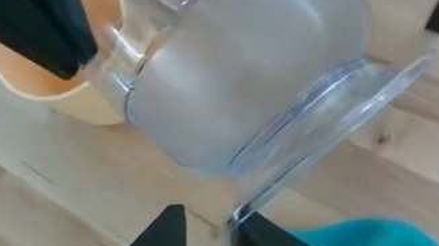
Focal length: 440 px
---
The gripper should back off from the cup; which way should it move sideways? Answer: Right.
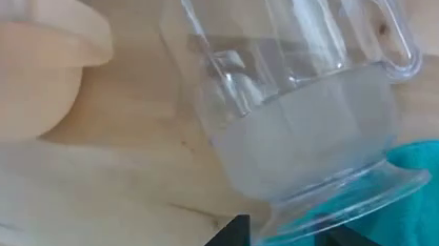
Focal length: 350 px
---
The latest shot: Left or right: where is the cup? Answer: Right.
